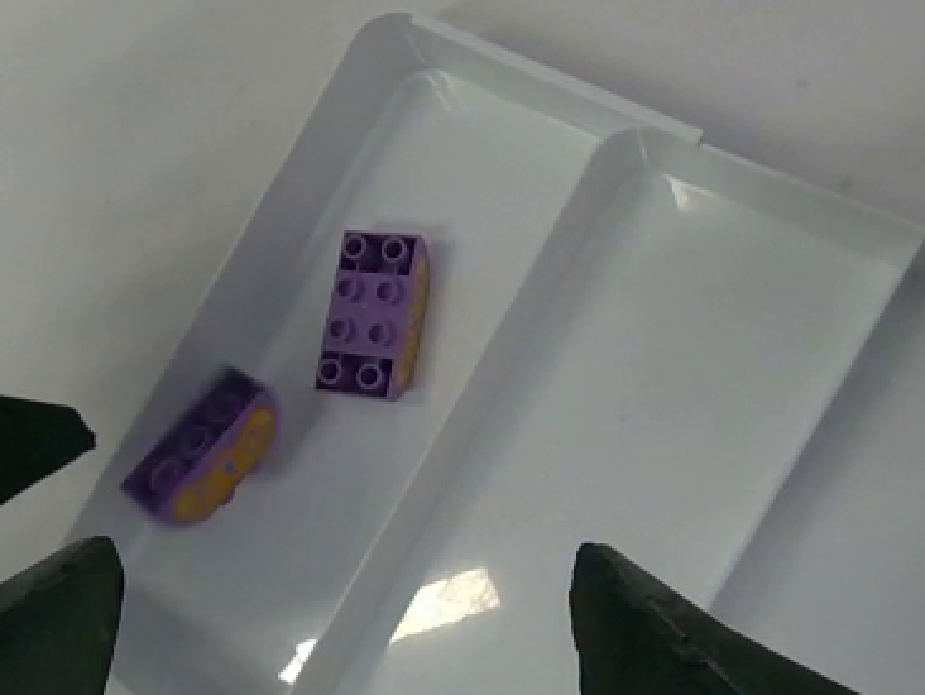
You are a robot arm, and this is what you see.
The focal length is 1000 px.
With 10 cm more along my pointing direction, would I still be short of the purple studded plastic brick seen at [382, 284]? Yep.
Please find the distance between the white tray seen at [880, 443] and the gripper's fingertips. Answer in cm. Number only. 23.2
How far do I need to slide sideways to line up with the purple studded plastic brick seen at [382, 284] in cm? right: 0.6
